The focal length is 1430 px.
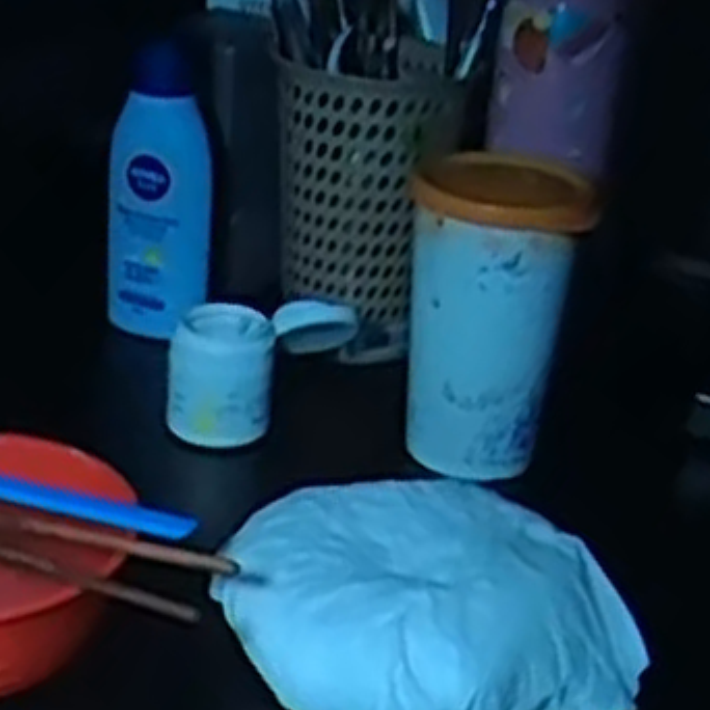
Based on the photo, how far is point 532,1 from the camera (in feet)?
2.189

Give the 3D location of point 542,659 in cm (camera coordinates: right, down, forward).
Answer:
(6.0, 9.7, 45.6)

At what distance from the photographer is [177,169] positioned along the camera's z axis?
672 mm

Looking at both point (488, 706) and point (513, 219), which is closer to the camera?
point (488, 706)

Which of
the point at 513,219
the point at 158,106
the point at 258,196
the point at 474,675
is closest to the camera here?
the point at 474,675

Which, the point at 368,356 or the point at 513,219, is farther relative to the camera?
the point at 368,356

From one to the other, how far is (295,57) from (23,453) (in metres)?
0.255

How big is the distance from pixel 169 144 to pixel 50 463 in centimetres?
22.8

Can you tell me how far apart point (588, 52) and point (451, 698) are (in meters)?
0.336

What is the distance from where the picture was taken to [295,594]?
462mm

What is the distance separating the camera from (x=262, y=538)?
491mm

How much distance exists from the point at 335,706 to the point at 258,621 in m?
0.040

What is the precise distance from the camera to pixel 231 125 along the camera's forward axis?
71.8cm

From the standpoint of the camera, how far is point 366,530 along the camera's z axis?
1.636 feet

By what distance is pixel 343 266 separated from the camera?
68.1 cm

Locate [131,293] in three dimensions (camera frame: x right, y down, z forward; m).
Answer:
(-0.110, -0.030, 0.706)

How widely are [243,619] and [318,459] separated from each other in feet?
0.618

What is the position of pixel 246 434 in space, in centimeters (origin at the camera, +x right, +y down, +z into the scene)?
(-4.6, 3.4, 61.1)

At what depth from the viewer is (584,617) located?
473 millimetres

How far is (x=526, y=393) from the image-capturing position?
593 millimetres

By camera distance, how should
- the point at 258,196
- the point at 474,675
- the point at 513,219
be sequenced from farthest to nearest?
1. the point at 258,196
2. the point at 513,219
3. the point at 474,675

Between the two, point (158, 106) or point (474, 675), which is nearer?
point (474, 675)

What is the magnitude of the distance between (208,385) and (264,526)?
4.63 inches
